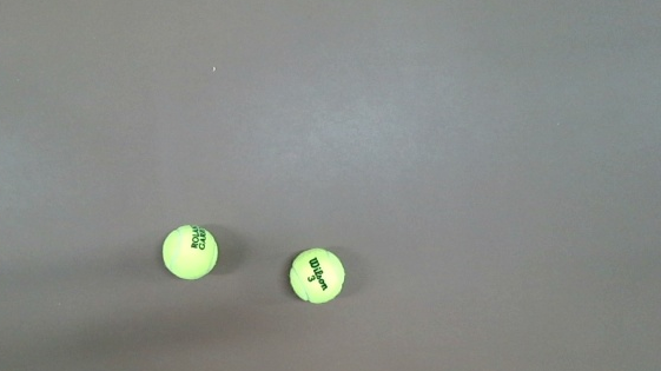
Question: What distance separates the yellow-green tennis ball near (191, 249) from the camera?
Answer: I'd say 53.9 cm.

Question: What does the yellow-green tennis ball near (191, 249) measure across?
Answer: That'd be about 6.4 cm.

